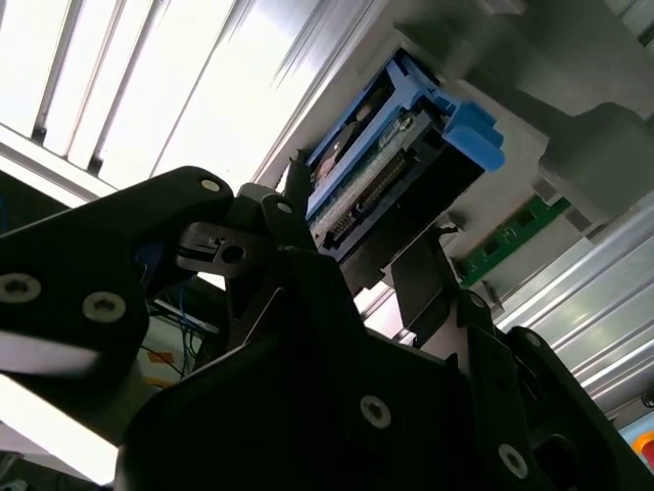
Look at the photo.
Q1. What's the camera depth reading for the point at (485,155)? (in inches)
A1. roughly 4.0 inches

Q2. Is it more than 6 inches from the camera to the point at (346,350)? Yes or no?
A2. no

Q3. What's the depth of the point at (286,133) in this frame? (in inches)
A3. roughly 10.5 inches

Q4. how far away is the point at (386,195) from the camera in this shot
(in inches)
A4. roughly 4.7 inches

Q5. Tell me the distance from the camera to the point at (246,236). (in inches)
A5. roughly 4.2 inches

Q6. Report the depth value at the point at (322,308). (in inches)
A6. roughly 3.1 inches

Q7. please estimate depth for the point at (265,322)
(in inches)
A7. roughly 3.7 inches

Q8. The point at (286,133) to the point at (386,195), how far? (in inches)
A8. roughly 6.5 inches

